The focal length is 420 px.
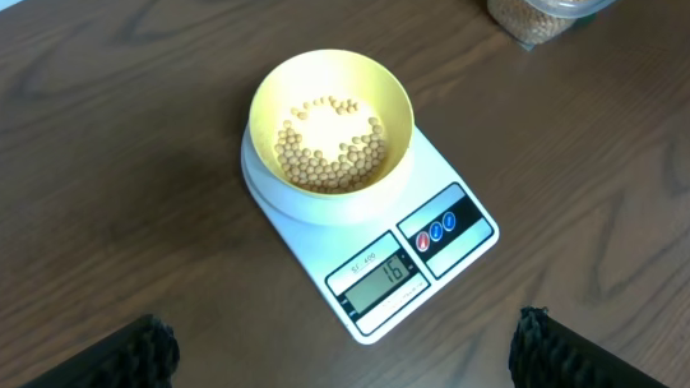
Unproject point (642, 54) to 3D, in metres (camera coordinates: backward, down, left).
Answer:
(-0.441, -0.151, -0.321)

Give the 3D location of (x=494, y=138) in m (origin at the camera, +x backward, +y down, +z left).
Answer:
(-0.396, -0.053, -0.143)

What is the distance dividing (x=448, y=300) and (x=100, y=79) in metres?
0.38

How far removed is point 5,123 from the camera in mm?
375

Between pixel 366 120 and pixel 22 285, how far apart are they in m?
0.31

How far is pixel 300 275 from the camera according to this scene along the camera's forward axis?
1.123 feet

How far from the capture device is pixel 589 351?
75 millimetres

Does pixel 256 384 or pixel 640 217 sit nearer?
pixel 256 384

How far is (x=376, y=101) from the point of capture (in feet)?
1.10

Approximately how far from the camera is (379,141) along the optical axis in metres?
0.34

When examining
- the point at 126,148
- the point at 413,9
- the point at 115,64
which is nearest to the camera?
the point at 126,148

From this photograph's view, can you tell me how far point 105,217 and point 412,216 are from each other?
26.0 centimetres

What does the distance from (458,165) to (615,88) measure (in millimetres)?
197

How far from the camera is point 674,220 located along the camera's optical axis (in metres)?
0.38

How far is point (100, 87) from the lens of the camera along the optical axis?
1.289ft

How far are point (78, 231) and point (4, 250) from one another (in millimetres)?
58

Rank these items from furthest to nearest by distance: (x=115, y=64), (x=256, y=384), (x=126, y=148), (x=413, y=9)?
1. (x=413, y=9)
2. (x=115, y=64)
3. (x=126, y=148)
4. (x=256, y=384)

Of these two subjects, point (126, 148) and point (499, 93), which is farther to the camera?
point (499, 93)

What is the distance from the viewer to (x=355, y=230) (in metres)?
0.34

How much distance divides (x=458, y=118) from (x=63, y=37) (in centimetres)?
40.1

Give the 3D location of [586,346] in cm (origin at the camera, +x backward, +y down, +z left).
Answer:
(-7.8, 2.9, -4.6)

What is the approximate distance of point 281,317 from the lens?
33.0cm

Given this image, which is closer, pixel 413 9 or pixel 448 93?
pixel 448 93
